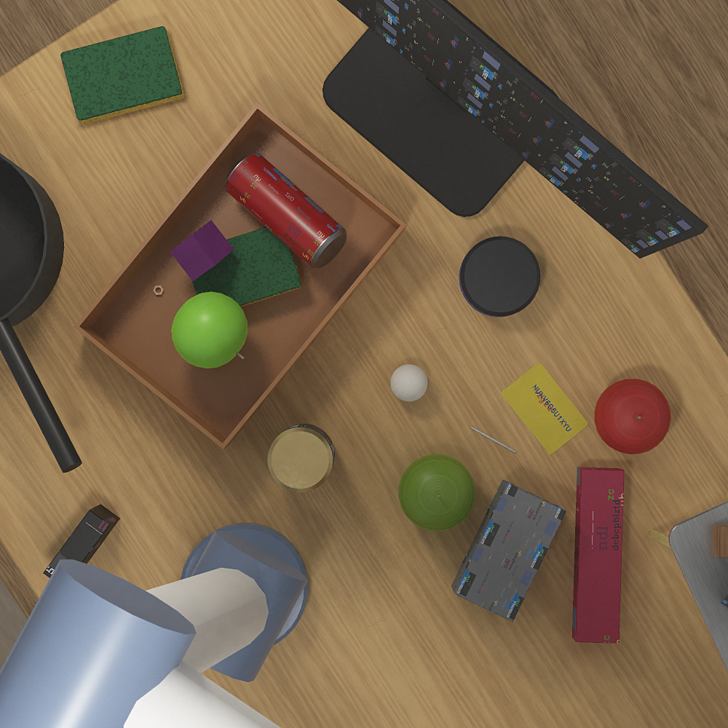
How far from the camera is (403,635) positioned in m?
1.862

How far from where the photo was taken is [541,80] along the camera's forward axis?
1856 mm

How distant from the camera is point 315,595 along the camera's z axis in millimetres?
1862

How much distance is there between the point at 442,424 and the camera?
1863mm

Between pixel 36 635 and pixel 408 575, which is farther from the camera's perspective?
pixel 408 575

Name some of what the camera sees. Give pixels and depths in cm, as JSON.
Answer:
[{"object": "sponge", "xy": [122, 75], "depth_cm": 183.2}]

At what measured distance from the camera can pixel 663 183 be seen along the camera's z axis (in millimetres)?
2474

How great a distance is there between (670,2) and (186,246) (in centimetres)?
101.7

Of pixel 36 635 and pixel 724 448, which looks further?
pixel 724 448

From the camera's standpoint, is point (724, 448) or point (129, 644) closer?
point (129, 644)

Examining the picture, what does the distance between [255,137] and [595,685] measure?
27.35 inches

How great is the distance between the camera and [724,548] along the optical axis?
1.634m

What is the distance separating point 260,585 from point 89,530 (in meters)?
0.232

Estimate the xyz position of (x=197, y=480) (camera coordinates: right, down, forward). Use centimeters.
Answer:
(-17.9, 12.5, 186.3)

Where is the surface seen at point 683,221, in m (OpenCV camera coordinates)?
(0.270, -0.120, 1.461)

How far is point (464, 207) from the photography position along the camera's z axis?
1.854 meters

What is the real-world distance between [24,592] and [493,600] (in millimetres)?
923

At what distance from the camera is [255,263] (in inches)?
71.76
